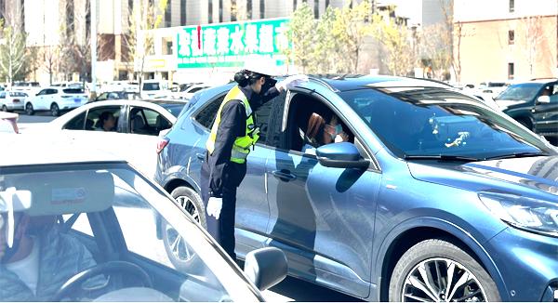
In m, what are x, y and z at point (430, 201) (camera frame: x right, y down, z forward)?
(0.91, 0.30, 4.67)

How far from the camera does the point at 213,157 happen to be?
586cm

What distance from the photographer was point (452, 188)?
463 cm

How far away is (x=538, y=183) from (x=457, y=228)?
0.57 metres

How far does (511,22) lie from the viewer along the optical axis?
6569cm

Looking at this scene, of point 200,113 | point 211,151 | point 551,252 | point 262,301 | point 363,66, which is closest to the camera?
point 262,301

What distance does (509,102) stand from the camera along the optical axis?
19891mm

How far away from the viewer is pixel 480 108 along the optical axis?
238 inches

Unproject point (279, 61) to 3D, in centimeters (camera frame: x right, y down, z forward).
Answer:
(3, -581, 5031)

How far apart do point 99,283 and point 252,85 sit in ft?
10.2

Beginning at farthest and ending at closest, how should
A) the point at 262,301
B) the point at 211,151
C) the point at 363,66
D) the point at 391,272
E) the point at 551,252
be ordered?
the point at 363,66 > the point at 211,151 > the point at 391,272 > the point at 551,252 > the point at 262,301

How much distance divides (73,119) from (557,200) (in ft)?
28.3

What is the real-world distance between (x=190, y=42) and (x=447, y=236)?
180ft

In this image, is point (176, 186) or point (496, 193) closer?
point (496, 193)

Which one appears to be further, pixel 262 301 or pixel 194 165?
pixel 194 165

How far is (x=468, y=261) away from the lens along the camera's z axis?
4438 mm

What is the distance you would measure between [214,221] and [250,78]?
1.14 metres

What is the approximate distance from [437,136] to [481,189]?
3.15ft

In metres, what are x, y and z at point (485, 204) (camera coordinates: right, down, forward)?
(1.18, 0.31, 4.43)

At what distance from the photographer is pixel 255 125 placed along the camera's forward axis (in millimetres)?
6047

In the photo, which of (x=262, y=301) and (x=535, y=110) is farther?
(x=535, y=110)

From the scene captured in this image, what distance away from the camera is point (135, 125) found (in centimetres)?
1106

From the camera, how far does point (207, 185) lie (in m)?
6.00
